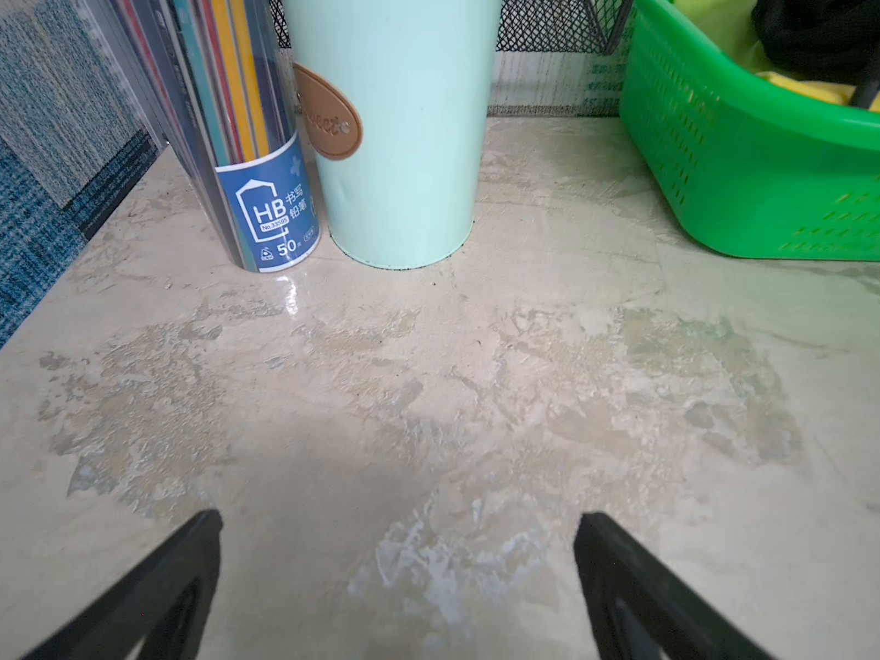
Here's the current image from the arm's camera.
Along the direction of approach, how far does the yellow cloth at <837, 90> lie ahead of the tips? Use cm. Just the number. 13
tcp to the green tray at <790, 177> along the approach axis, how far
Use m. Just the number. 0.13
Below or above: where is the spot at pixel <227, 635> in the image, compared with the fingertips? below
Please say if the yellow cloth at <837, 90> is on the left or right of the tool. right
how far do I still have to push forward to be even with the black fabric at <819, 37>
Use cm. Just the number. 15
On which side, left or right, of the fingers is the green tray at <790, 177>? right
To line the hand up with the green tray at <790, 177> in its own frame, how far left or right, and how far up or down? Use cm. 19 right / 7 up
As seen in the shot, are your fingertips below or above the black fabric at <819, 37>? below
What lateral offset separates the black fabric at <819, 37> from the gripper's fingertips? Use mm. 197 right
